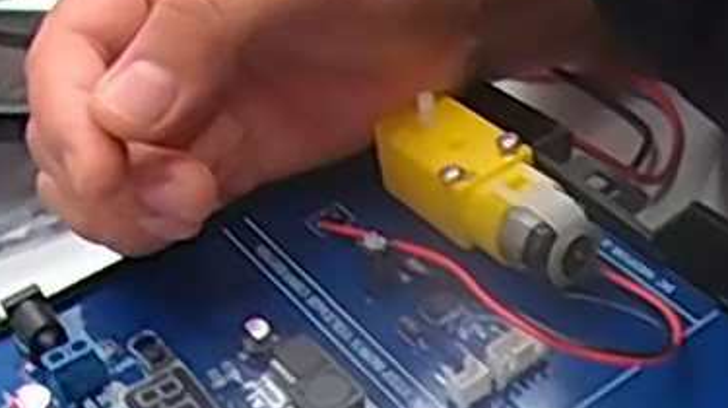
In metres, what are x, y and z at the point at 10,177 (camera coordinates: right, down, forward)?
(-0.109, -0.008, 0.375)

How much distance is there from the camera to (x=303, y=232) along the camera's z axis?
11.66 inches

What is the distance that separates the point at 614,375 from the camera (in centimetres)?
25.1

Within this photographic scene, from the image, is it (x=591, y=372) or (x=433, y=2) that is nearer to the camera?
(x=591, y=372)

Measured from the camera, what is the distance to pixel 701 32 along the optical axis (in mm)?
279

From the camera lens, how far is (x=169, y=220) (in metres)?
0.24

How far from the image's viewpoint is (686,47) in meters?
0.29

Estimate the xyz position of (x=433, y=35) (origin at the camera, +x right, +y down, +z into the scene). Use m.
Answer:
(0.017, -0.040, 0.284)

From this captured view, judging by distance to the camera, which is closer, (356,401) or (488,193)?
(356,401)

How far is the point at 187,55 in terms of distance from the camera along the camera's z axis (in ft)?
0.75

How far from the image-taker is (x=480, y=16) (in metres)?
0.30

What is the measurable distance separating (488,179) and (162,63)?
8.3 cm

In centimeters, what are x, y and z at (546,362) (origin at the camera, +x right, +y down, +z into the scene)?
(3.9, 3.3, 25.4)

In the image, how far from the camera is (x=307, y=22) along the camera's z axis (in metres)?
0.25

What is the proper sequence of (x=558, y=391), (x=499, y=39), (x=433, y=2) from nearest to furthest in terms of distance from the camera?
(x=558, y=391) → (x=433, y=2) → (x=499, y=39)

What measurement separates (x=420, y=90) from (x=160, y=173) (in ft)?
0.27

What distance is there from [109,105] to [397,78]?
0.08 m

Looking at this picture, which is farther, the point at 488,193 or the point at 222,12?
the point at 488,193

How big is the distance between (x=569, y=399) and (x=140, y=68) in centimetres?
11.0

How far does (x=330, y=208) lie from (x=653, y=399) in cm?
9.4

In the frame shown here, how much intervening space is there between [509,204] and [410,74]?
0.143ft

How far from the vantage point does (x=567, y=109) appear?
0.37m

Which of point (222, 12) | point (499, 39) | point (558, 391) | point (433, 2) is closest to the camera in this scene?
point (222, 12)
